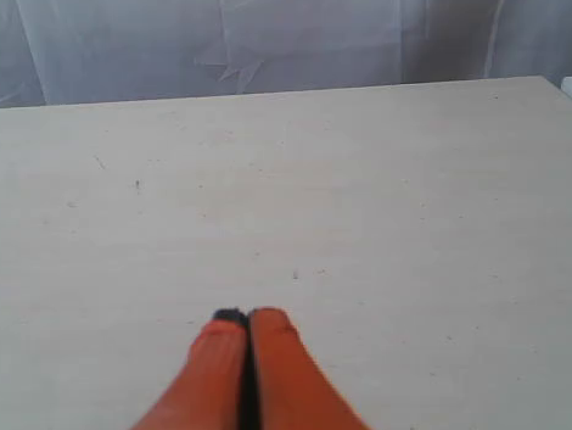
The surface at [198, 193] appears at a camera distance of 511 mm.
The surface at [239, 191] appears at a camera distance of 511 mm.
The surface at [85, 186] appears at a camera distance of 522 mm.
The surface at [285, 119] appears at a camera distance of 625 mm.
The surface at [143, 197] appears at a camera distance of 505 mm.
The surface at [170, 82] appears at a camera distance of 785 mm.
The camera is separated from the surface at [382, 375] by 347 mm.
